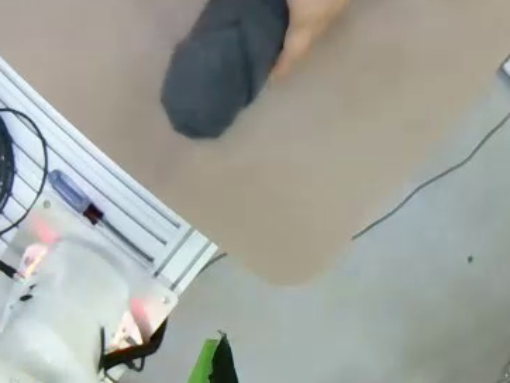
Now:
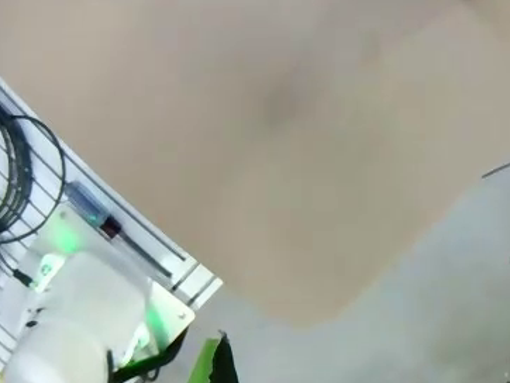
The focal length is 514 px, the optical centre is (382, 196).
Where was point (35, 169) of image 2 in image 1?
[18, 162]
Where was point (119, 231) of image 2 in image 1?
[101, 217]
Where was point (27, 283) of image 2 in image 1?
[11, 274]
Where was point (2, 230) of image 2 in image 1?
out of view
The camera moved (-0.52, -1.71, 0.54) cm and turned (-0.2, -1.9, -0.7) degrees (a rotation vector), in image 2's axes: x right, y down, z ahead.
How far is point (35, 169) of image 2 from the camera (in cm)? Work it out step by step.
Same point in image 1: (18, 162)
Lens distortion: too large to triangulate
Depth by eye ≈ 55.8 cm
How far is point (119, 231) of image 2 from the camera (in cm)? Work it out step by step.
Same point in image 1: (101, 217)
Lens distortion: too large to triangulate
Depth by eye ≈ 59.1 cm
